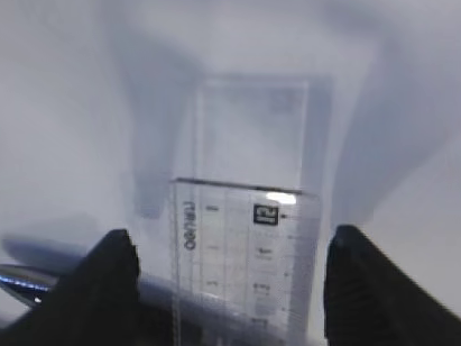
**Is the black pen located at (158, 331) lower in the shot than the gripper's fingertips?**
Yes.

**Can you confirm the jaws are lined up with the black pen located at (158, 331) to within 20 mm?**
No.

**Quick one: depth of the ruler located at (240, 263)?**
114 mm.

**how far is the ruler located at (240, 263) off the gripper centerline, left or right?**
Right 3 mm.

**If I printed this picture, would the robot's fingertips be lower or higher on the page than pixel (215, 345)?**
Higher.

